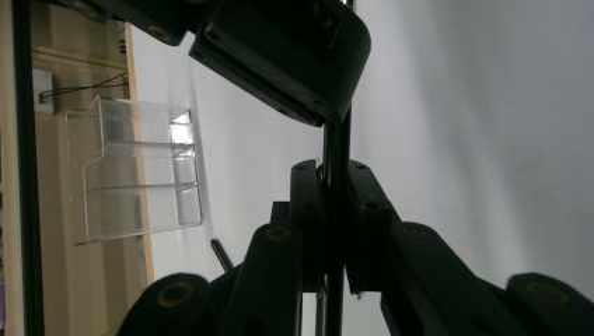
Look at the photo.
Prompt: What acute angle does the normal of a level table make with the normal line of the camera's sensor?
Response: 45 deg

